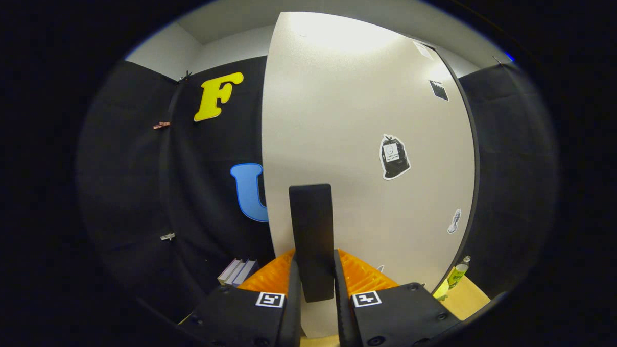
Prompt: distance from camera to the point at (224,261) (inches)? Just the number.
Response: 27.5

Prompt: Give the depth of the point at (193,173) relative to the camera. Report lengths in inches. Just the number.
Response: 27.2

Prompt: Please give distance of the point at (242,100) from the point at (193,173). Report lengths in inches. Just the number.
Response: 18.4

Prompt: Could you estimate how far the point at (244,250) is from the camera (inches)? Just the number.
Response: 27.6

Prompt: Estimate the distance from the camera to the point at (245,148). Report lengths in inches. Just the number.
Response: 27.5

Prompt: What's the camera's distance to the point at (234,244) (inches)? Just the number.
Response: 27.5

